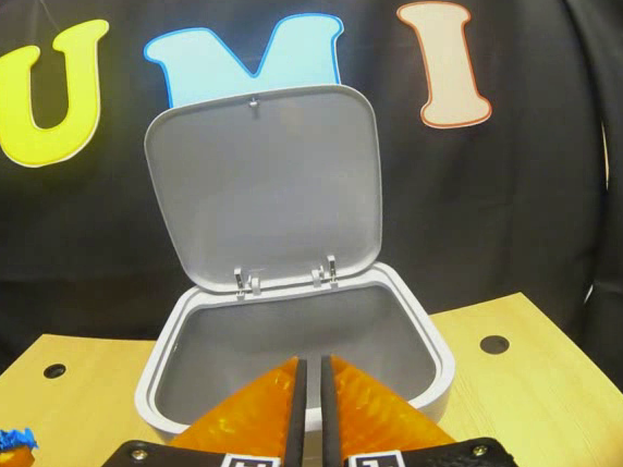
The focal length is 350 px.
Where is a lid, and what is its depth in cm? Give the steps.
Location: (265, 156)
Edge pixels: (159, 205), (380, 172)
Size in the image = √((380 − 159)² + (205 − 172)²) = 223 px
True size ≈ 19.9 cm
Distance from the camera = focal length × true size / size in the image = 350 × 19.9 / 223 = 31.2 cm
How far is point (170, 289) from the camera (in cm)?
62.0
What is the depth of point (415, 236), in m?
0.647
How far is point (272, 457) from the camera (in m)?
0.067
